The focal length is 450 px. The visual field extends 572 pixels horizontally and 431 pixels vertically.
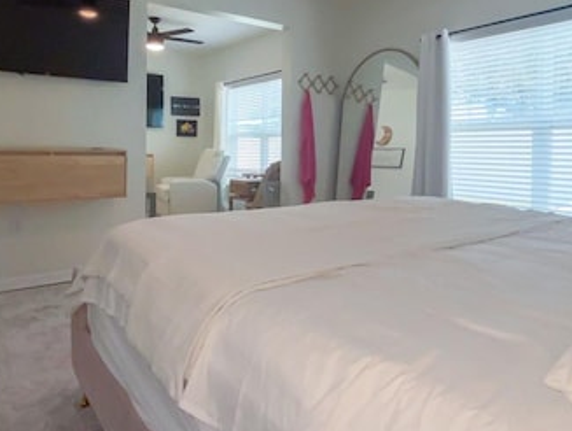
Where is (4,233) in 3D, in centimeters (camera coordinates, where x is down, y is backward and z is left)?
(9, -323, 195)

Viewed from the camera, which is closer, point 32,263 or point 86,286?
point 86,286

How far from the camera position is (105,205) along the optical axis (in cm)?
359

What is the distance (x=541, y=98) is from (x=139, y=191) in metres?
3.06

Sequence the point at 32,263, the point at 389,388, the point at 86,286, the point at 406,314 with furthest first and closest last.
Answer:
the point at 32,263 > the point at 86,286 > the point at 406,314 > the point at 389,388

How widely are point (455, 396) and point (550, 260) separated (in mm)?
840

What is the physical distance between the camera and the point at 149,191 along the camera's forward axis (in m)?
6.05

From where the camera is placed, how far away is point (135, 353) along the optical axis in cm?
134

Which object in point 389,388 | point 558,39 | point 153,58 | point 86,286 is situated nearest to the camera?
point 389,388

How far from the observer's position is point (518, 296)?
3.20ft

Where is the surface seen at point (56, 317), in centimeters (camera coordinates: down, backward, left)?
(57, -280, 134)

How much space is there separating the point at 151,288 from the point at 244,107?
553 cm

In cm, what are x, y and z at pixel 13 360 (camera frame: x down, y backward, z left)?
(65, -228, 128)

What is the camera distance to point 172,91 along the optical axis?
22.0 feet

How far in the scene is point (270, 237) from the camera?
1.47 m

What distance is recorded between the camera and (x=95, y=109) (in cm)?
339

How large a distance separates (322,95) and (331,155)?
0.62 metres

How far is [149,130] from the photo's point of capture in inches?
259

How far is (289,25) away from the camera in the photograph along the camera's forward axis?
418 cm

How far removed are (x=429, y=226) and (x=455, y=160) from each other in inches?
83.0

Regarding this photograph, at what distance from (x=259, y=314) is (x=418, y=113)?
10.3ft

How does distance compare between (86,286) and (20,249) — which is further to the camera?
(20,249)
